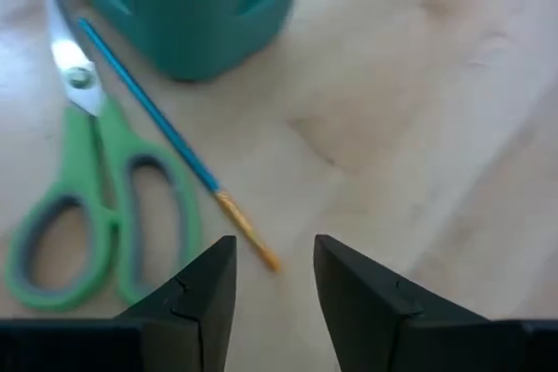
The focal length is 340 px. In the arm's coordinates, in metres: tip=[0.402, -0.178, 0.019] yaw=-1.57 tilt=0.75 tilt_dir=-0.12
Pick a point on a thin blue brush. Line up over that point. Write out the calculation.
Thin blue brush: at (168, 135)
Spot straight below the gripper: (262, 265)
Error right in the image ≈ -0.044 m
Error up in the image ≈ 0.060 m
Image right, in the arm's axes = (cos(yaw), sin(yaw)) = (cos(-1.57), sin(-1.57)) = (0.001, -1.000)
Image up, in the arm's axes = (-sin(yaw), cos(yaw)) = (1.000, 0.001)
Move = error right × image right + error up × image up = -0.044 × (0.001, -1.000) + 0.060 × (1.000, 0.001) = (0.060, 0.044) m
New position = tip + move = (0.402, -0.178) + (0.060, 0.044) = (0.462, -0.134) m
Distance to move = √(0.060² + 0.044²) = 0.074 m
Lined up already (within 0.02 m)? 0.074 ≥ 0.02, so no
